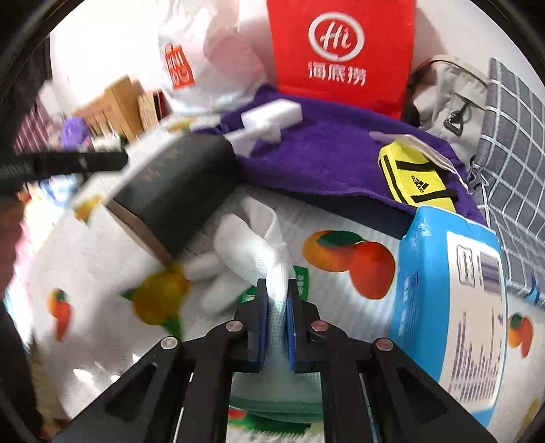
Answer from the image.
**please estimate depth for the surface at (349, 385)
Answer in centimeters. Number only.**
4.6

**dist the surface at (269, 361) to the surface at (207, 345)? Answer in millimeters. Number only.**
32

